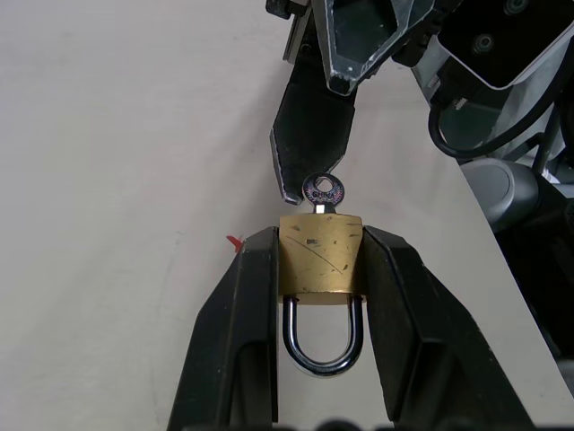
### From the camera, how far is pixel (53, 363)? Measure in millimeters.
173 millimeters

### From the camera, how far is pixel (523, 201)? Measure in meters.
0.393 meters

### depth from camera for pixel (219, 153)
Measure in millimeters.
251 millimeters

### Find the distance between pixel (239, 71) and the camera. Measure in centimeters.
30.1 centimeters

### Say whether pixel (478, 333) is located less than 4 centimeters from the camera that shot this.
No

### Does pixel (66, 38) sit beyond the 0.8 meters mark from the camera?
No

